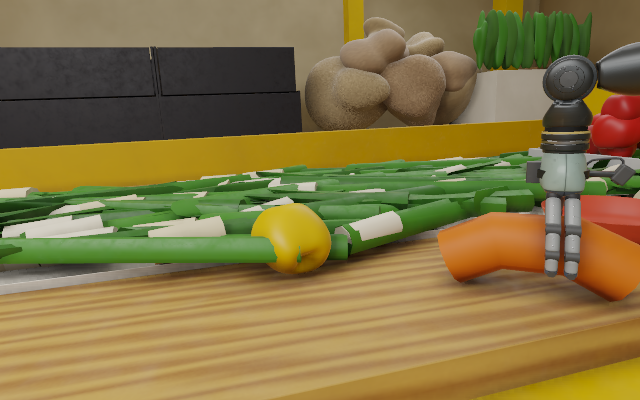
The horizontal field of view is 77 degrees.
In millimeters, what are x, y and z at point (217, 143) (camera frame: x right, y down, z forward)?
(-470, -259, 1848)

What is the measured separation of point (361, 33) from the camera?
3.548 meters

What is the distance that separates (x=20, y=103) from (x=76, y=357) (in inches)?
102.01

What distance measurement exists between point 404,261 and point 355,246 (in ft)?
0.323

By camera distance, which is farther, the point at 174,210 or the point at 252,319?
the point at 174,210

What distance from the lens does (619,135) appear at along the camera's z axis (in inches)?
50.69

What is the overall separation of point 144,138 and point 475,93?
255.4 cm

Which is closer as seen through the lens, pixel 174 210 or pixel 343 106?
pixel 174 210

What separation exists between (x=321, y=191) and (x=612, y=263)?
2.090 ft

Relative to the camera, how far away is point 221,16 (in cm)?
356.4

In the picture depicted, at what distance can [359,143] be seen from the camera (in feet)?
6.654

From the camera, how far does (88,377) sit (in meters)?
0.453

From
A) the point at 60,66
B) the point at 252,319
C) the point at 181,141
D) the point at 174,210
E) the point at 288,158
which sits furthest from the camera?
the point at 60,66

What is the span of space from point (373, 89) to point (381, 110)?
351mm

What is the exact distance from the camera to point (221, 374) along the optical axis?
449 millimetres

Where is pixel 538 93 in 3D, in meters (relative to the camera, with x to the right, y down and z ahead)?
(1.714, -0.835, 3.162)

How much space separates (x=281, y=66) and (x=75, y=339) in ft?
8.363

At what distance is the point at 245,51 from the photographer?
274.2 centimetres

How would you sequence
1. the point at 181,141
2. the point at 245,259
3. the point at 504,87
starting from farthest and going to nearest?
1. the point at 504,87
2. the point at 181,141
3. the point at 245,259

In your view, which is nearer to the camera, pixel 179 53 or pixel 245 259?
pixel 245 259

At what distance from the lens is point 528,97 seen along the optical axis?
10.319 ft

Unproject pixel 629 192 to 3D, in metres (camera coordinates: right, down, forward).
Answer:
(0.820, -0.020, 1.068)

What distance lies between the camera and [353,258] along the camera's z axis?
786mm
